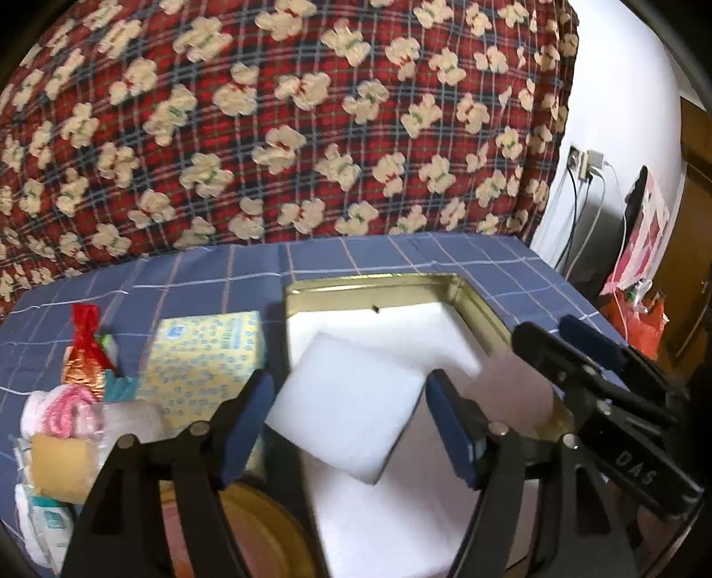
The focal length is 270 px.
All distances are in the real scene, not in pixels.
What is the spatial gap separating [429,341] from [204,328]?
212 millimetres

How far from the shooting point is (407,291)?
0.300m

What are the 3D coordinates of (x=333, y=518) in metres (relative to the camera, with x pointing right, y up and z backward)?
(-0.009, -0.137, -0.134)

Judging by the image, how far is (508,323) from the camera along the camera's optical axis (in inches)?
12.36

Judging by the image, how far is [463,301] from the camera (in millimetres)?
292

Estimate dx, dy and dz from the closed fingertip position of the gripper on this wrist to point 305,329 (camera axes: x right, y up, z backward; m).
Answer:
(-0.041, 0.010, -0.134)

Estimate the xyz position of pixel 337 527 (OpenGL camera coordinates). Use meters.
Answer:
(-0.007, -0.141, -0.129)

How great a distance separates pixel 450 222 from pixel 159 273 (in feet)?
1.763

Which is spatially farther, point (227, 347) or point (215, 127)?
point (215, 127)

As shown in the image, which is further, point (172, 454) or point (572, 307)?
point (572, 307)

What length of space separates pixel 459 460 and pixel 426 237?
471 mm

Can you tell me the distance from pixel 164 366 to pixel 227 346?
51 mm

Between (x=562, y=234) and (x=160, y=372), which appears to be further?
(x=562, y=234)

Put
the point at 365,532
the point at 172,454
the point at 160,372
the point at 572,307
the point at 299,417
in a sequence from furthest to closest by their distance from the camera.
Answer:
the point at 572,307 → the point at 160,372 → the point at 365,532 → the point at 299,417 → the point at 172,454

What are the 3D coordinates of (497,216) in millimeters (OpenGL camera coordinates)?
(346, 204, -539)

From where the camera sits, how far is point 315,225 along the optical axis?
446 mm

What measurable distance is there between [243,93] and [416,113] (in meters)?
0.272

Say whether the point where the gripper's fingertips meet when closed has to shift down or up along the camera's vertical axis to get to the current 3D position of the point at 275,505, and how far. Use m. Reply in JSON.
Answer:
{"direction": "down", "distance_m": 0.075}

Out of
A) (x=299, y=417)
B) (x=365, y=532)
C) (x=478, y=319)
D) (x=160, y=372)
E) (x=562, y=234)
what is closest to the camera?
(x=299, y=417)

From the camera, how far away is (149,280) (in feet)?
1.046

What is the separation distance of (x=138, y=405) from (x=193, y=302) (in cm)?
20.5

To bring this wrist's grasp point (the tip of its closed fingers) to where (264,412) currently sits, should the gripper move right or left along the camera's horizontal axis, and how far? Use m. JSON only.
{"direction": "left", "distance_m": 0.034}

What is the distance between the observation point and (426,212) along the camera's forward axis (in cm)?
48.7

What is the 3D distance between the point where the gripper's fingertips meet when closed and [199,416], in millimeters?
95

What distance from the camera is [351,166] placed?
393mm

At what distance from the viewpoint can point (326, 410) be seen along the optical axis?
105 millimetres

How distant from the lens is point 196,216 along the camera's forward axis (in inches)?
13.94
